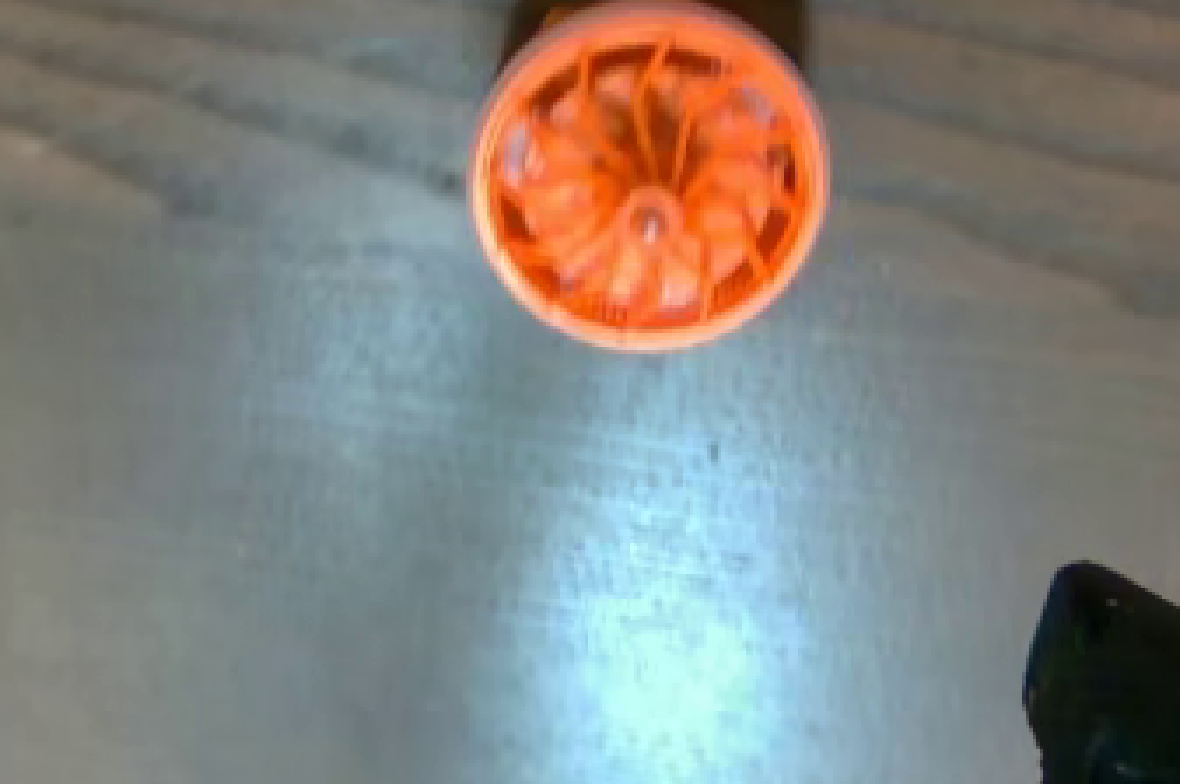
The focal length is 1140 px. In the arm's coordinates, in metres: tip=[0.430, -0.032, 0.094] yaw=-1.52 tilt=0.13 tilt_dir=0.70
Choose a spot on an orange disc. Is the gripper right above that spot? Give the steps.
Orange disc: at (653, 145)
Where the gripper would land: (510, 267)
Offset right in the picture ≈ 0.019 m
Offset up in the picture ≈ 0.020 m
Picture right, in the arm's axes = (cos(yaw), sin(yaw)) = (cos(-1.52), sin(-1.52)) = (0.051, -0.999)
Picture up, in the arm's axes = (-sin(yaw), cos(yaw)) = (0.999, 0.051)
Move = offset right · picture right + offset up · picture up = 0.019 · (0.051, -0.999) + 0.020 · (0.999, 0.051) = (0.021, -0.018) m
Goal = tip + move = (0.430, -0.032) + (0.021, -0.018) = (0.451, -0.050) m
Distance to move = √(0.021² + (-0.018)²) = 0.028 m
Lined up (within 0.02 m)? 0.028 ≥ 0.02, so no
